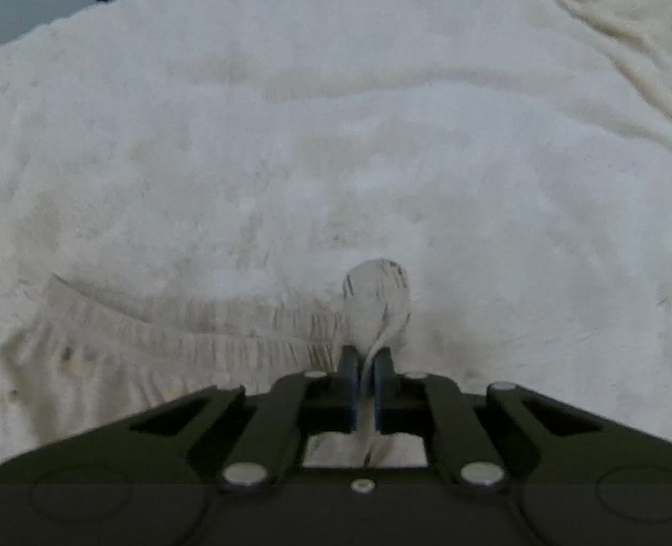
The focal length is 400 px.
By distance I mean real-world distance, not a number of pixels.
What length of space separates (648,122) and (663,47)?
0.796 feet

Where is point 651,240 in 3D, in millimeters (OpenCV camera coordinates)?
(285, -30, 284)

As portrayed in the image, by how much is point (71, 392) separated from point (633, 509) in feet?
0.874

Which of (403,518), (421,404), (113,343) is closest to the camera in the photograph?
(403,518)

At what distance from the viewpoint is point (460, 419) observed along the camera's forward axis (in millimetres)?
74

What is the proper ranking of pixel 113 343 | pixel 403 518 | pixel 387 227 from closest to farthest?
pixel 403 518, pixel 113 343, pixel 387 227

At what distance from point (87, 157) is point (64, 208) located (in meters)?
0.083

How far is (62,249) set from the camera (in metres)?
0.305

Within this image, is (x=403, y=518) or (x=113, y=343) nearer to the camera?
(x=403, y=518)

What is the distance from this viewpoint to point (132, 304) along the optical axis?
9.26 inches

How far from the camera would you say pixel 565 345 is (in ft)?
0.767

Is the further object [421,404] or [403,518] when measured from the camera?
[421,404]

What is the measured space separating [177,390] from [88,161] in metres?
0.323

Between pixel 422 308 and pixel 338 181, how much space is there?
136 millimetres

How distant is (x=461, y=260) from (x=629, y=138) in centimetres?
31.6

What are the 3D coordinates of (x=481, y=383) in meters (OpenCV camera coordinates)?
(0.086, 0.066, 0.222)

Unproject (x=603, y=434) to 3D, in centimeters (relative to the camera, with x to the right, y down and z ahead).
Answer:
(5.1, 3.2, 6.1)

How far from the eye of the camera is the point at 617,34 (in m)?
0.482

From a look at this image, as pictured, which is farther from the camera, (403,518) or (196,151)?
(196,151)

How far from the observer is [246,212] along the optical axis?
31.6 centimetres

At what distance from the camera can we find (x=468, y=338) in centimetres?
24.0

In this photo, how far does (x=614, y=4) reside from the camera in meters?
0.496

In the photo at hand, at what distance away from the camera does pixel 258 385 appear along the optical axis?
196mm
